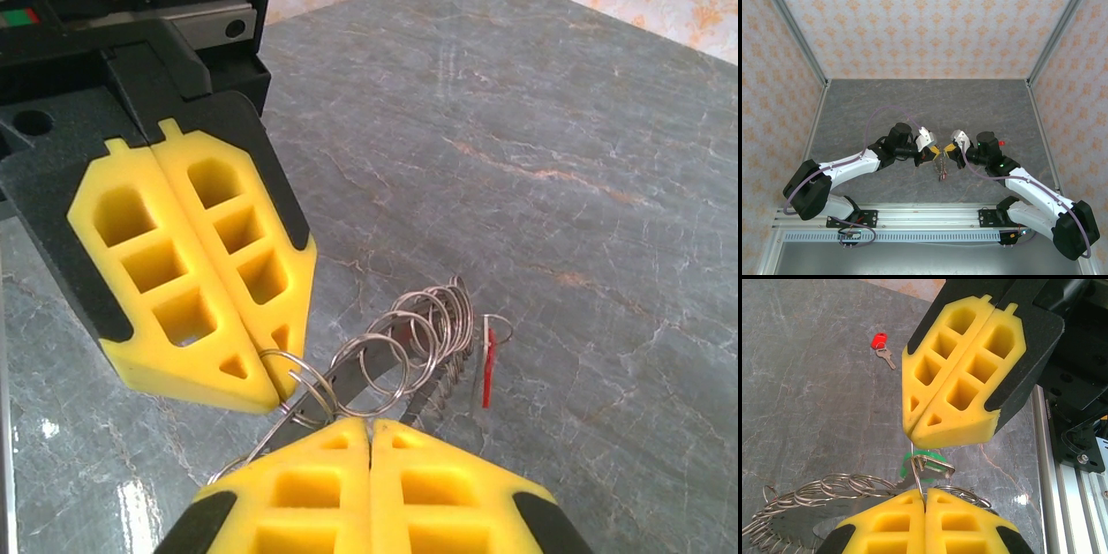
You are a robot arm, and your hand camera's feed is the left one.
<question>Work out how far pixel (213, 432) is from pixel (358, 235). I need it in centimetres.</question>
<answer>17.3 cm</answer>
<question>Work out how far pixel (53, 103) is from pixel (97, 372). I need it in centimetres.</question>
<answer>25.4 cm</answer>
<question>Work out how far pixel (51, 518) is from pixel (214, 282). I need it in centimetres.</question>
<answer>23.7 cm</answer>
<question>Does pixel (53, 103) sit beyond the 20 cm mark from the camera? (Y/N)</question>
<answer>N</answer>
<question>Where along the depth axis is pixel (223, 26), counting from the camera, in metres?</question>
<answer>0.123 m</answer>
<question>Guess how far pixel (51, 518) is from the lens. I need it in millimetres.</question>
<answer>240 mm</answer>
